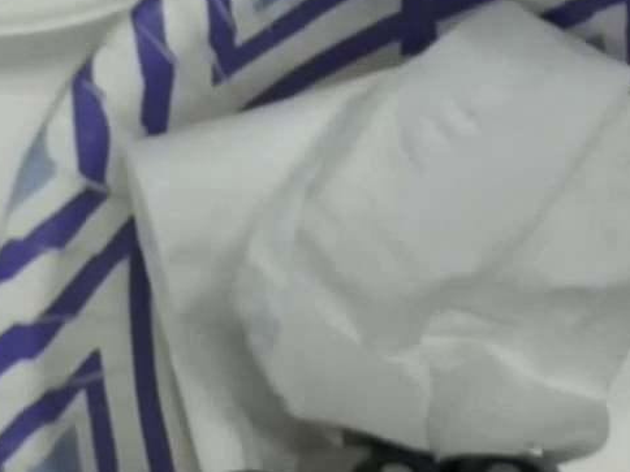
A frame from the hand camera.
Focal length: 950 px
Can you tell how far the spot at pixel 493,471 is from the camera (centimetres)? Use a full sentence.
The spot at pixel 493,471 appears at a camera distance of 12.8 cm.

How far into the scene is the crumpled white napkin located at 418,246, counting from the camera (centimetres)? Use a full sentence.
In this image, the depth of the crumpled white napkin located at 418,246 is roughly 14.3 cm.

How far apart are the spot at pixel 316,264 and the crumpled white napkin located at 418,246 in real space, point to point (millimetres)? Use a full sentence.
A straight line from the spot at pixel 316,264 to the crumpled white napkin located at 418,246 would be 15 mm long.

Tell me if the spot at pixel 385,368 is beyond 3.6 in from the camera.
Yes

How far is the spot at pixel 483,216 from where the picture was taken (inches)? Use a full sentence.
Relative to the camera, the spot at pixel 483,216 sits at a depth of 5.7 in.

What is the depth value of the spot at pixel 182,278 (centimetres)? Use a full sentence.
The camera sees the spot at pixel 182,278 at a depth of 15.3 cm.

